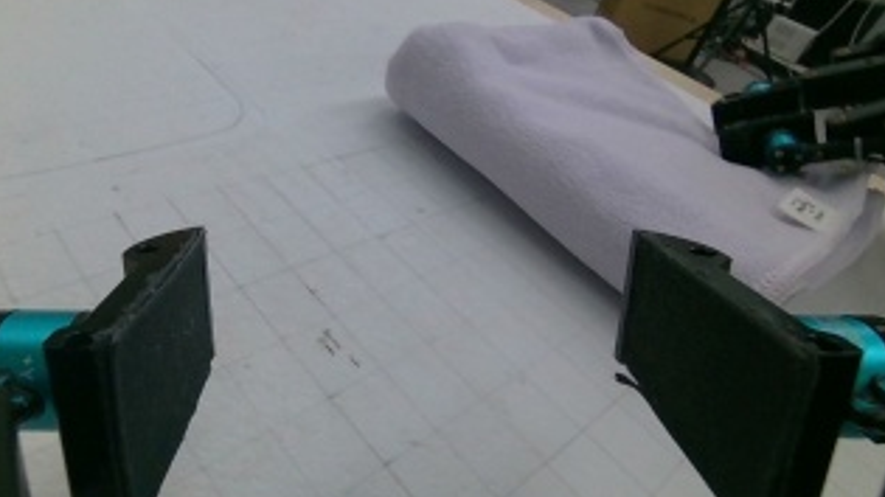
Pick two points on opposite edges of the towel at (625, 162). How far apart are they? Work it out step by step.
Actual size ≈ 19.0 cm
Edge pixels: (407, 37), (826, 277)
Apparent size = √((826 − 407)² + (277 − 37)²) = 483 px
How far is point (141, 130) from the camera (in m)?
0.245
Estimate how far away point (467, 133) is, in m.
0.254
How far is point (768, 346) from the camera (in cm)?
6.8
